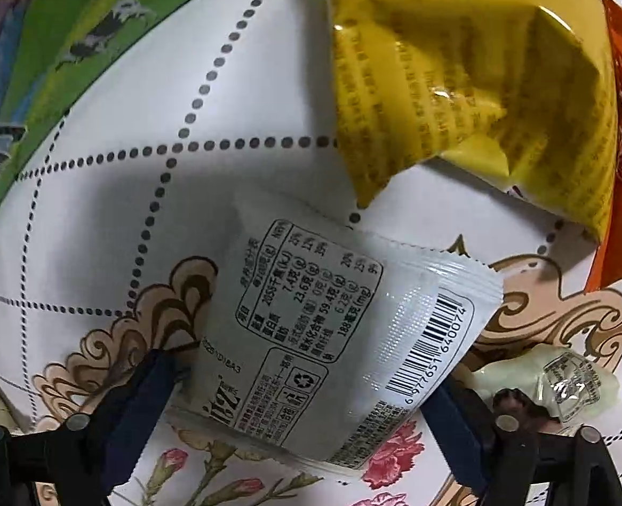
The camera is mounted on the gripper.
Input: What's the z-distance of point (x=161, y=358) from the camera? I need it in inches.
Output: 3.8 inches.
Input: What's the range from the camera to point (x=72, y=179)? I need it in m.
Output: 0.097 metres.
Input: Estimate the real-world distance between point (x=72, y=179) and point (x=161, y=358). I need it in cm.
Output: 7.3 centimetres.
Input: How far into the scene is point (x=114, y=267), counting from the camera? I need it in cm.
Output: 10.2 centimetres.
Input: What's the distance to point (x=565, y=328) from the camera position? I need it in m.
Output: 0.090 metres.
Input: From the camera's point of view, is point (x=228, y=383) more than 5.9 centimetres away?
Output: Yes.
